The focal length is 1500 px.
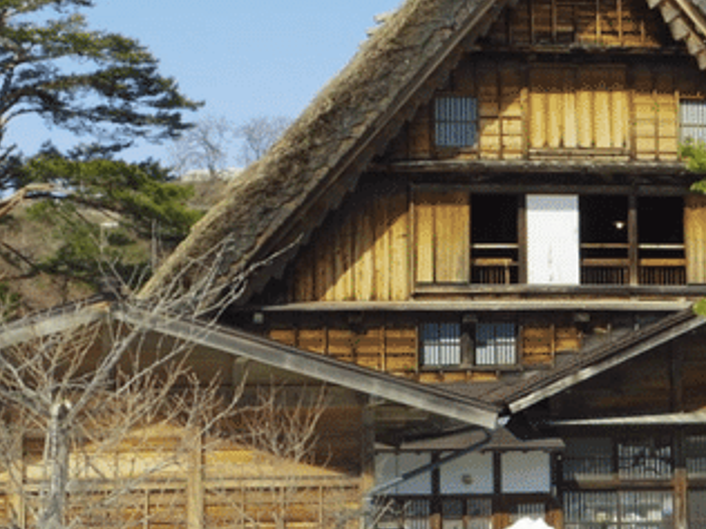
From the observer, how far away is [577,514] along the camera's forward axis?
19.0 metres

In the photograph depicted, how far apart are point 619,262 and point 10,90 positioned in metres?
15.1

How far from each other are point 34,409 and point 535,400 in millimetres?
10692

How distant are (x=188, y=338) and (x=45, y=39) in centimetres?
1981

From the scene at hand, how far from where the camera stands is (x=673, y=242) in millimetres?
23765

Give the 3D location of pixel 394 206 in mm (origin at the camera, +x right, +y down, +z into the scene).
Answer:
(575, -799, 20762)

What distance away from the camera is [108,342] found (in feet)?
42.6

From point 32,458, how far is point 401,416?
131 inches

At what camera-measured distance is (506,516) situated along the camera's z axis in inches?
740

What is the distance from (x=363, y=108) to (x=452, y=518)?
545 cm

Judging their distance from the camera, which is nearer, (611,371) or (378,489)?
(378,489)

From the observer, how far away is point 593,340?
804 inches

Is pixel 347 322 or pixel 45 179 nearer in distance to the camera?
pixel 347 322

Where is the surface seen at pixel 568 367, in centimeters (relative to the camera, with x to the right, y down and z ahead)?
(265, 127, 1832)

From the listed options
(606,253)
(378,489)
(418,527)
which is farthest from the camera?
(606,253)

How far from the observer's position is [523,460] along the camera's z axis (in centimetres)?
1899

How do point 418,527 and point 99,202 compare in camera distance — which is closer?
point 418,527

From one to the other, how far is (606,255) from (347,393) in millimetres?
10084

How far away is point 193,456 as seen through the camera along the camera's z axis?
44.5 feet

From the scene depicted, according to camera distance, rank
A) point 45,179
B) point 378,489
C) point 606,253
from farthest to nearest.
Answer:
1. point 45,179
2. point 606,253
3. point 378,489

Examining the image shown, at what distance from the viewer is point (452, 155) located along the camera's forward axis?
68.3ft

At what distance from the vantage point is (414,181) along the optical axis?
20.8 meters

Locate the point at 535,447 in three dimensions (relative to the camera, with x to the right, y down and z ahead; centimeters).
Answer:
(224, 226, 1834)
